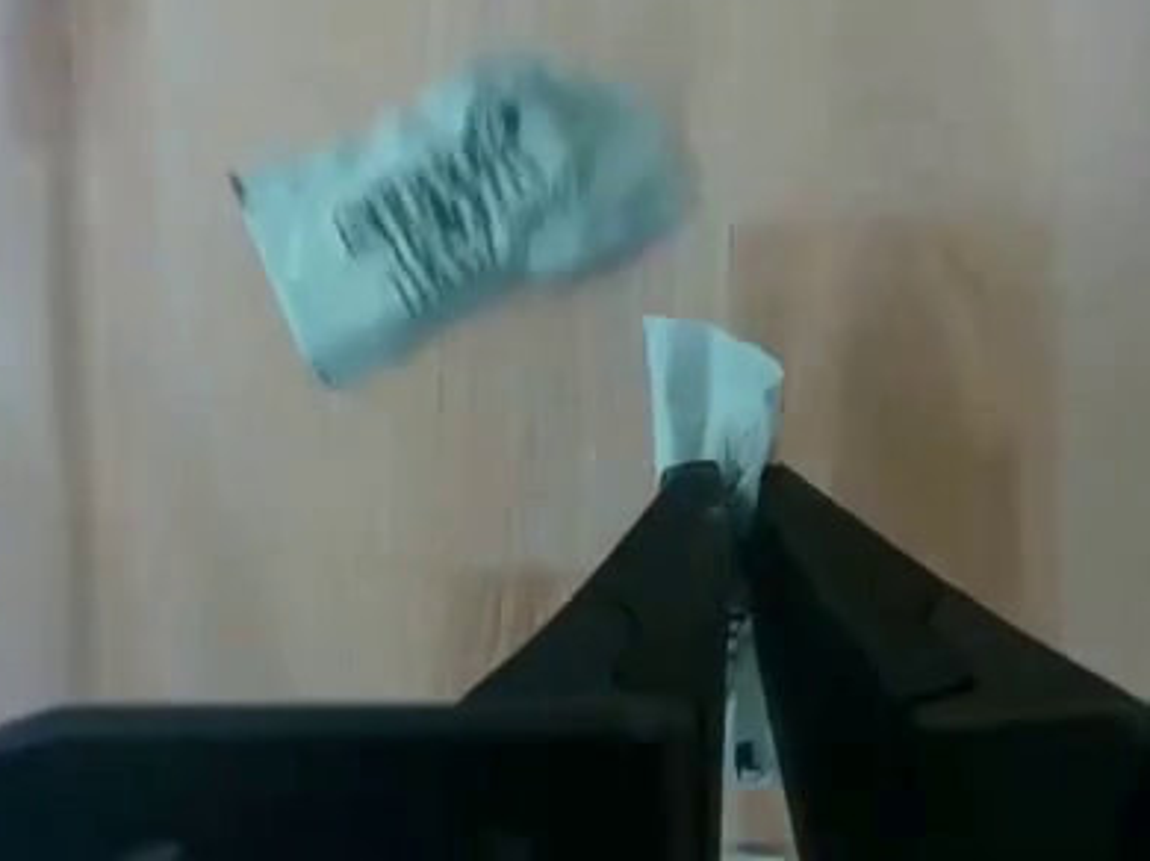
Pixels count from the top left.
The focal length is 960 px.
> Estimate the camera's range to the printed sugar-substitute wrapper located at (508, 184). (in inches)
That's 5 inches.
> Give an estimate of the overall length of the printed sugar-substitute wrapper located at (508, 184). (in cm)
Probably 6 centimeters.
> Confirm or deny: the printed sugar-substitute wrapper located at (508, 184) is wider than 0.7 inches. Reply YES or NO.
YES
